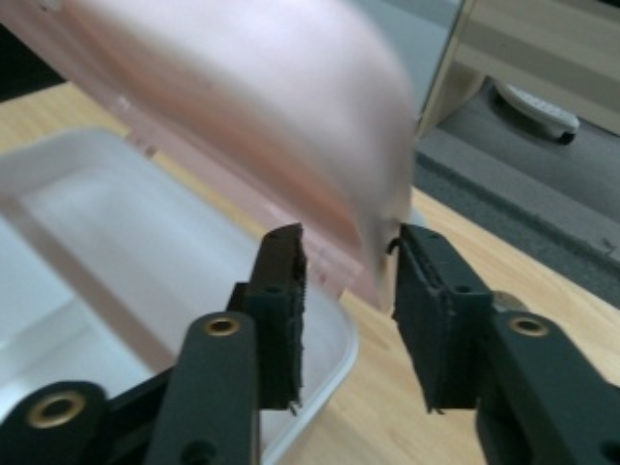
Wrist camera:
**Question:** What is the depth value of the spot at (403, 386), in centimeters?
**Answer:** 31.1 cm

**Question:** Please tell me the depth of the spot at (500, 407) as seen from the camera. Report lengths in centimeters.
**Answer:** 6.7 cm

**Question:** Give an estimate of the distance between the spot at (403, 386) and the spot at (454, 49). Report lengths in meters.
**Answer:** 1.345 m

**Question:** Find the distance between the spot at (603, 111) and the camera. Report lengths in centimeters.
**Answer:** 119.3 cm

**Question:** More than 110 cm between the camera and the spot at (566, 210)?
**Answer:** Yes

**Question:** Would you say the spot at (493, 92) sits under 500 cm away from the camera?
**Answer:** Yes

